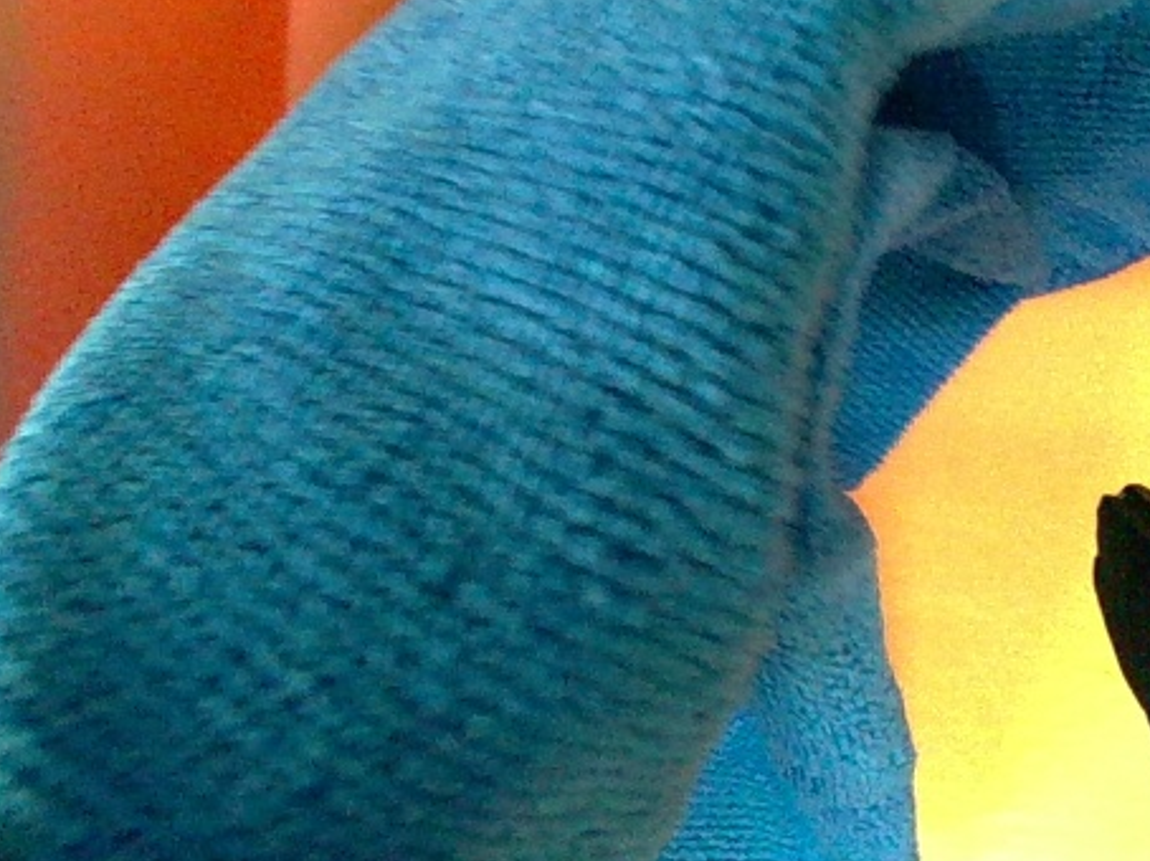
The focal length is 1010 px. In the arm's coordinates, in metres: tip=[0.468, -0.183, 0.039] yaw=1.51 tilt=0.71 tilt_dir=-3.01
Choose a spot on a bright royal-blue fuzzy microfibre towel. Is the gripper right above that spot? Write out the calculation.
Bright royal-blue fuzzy microfibre towel: pixel (530, 429)
Spot straight below the gripper: (704, 486)
Gap right in the image ≈ -0.005 m
Gap up in the image ≈ 0.007 m
Image right, in the arm's axes = (cos(yaw), sin(yaw)) = (cos(1.51), sin(1.51)) = (0.061, 0.998)
Image up, in the arm's axes = (-sin(yaw), cos(yaw)) = (-0.998, 0.061)
Move = gap right × image right + gap up × image up = -0.005 × (0.061, 0.998) + 0.007 × (-0.998, 0.061) = (-0.007, -0.005) m
New position = tip + move = (0.468, -0.183) + (-0.007, -0.005) = (0.461, -0.188) m
Length of the move = √((-0.007)² + (-0.005)²) = 0.009 m
Lined up (within 0.02 m)? 0.009 < 0.02, so yes
